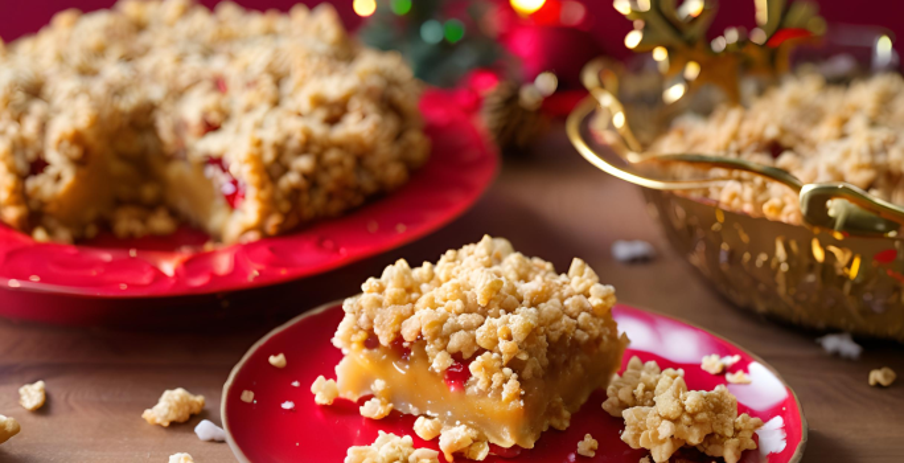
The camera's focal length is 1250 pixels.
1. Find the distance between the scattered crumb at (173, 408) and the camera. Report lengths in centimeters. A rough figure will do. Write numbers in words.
thirty-three centimetres
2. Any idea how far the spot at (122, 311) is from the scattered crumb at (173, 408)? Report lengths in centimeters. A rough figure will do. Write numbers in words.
four centimetres
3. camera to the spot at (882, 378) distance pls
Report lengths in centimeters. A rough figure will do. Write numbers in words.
thirty-six centimetres
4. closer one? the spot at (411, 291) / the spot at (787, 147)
the spot at (411, 291)
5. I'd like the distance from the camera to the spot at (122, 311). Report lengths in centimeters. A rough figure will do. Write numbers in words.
thirty-six centimetres
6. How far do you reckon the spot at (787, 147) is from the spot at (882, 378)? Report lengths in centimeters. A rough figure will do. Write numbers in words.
eight centimetres
